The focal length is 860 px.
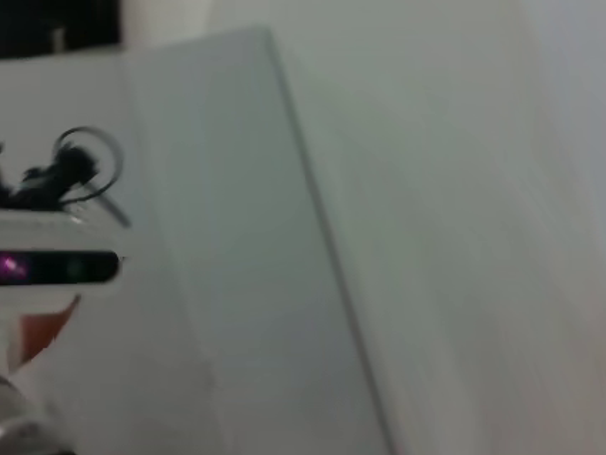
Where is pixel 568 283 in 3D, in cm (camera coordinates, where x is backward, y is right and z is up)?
(-94.0, 28.9, -6.1)

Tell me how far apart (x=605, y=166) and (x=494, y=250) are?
0.312 metres

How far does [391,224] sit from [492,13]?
48.7 cm

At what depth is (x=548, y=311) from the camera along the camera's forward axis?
99.2 centimetres

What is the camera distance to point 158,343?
182.6 cm

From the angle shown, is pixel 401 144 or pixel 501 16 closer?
pixel 501 16

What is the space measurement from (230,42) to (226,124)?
169mm

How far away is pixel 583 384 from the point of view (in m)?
0.967

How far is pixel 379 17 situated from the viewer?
1163mm

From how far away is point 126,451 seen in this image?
6.055 ft

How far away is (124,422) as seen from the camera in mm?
1845

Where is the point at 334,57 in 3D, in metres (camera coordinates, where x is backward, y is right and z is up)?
(-1.348, 0.049, 0.265)

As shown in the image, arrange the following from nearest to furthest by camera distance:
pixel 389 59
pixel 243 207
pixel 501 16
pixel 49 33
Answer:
pixel 501 16, pixel 389 59, pixel 243 207, pixel 49 33

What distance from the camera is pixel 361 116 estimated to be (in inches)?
51.89

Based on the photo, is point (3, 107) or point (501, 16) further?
point (3, 107)

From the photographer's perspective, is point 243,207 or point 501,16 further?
point 243,207

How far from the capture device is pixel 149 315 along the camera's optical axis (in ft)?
5.987

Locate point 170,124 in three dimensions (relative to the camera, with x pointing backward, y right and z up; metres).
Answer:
(-1.801, -0.275, 0.213)

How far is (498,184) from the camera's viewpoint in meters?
1.011

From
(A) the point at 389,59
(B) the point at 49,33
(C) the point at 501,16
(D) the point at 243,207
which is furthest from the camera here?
(B) the point at 49,33

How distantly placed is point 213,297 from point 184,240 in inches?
5.27

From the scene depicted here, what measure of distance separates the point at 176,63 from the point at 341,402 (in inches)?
30.67

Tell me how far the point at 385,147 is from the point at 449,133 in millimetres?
203
